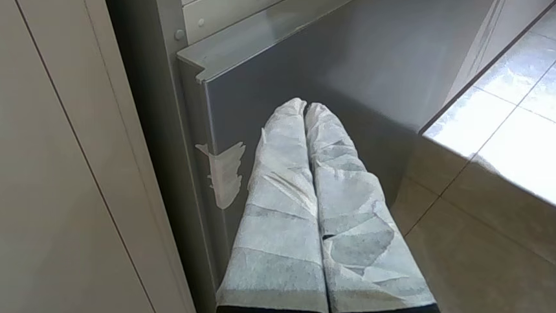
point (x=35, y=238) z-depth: 47 cm
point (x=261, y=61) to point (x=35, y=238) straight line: 32 cm
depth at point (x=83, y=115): 43 cm
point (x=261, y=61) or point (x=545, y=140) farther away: point (x=545, y=140)
